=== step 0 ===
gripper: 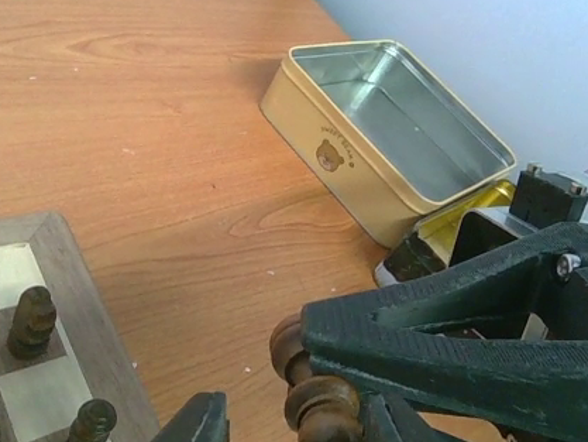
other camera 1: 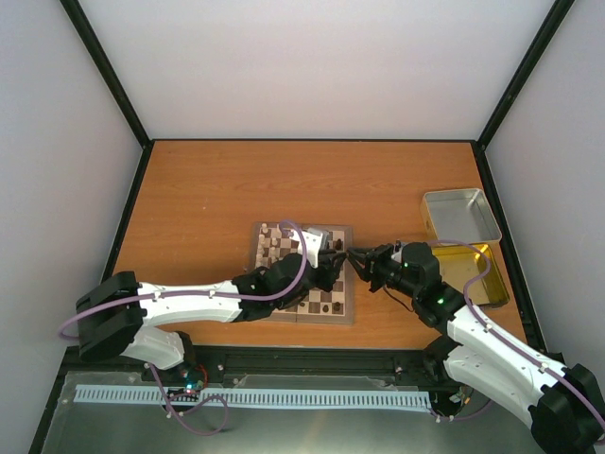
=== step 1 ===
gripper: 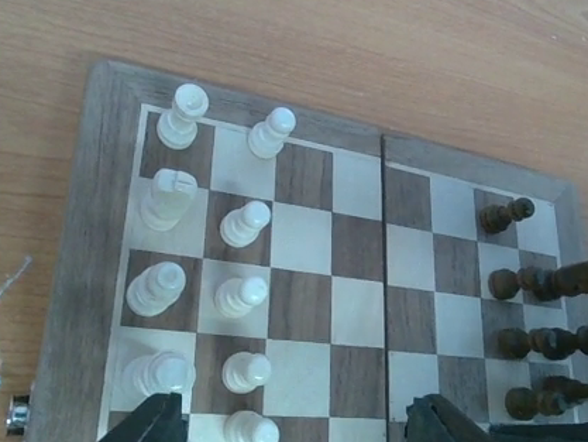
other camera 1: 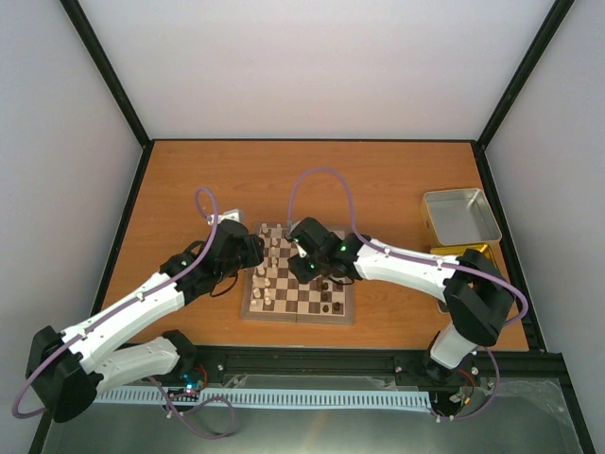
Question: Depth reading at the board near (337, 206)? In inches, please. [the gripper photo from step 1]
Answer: 10.3

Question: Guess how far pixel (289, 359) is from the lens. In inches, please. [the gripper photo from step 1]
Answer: 9.1

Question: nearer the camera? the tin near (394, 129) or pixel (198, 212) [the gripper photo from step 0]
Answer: pixel (198, 212)

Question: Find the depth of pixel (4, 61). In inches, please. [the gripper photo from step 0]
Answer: 14.9

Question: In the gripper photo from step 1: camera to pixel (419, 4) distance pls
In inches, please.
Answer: 14.4

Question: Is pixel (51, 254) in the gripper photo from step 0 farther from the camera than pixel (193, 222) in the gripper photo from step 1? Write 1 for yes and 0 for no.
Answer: 1

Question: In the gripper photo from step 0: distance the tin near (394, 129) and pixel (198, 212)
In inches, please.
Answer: 10.9

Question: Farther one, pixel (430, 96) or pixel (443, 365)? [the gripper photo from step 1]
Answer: pixel (430, 96)

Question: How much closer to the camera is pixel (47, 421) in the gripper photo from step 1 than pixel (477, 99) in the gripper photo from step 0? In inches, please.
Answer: 17.8

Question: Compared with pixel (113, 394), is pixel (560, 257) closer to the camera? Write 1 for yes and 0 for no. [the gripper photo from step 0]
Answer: 1

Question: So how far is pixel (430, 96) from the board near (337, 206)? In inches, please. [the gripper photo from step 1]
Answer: 5.0

